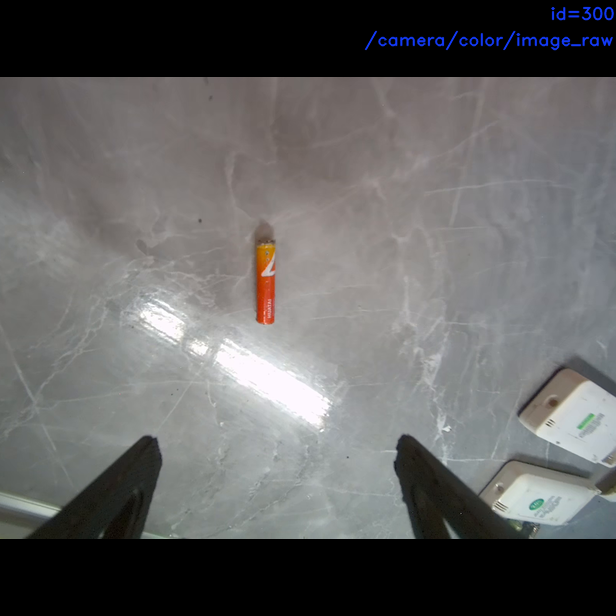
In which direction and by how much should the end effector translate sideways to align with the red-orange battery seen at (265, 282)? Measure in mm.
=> left: 6 millimetres
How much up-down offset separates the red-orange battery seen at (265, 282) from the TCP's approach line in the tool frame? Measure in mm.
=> up: 35 millimetres
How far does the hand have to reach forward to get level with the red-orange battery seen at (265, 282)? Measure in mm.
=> 66 millimetres
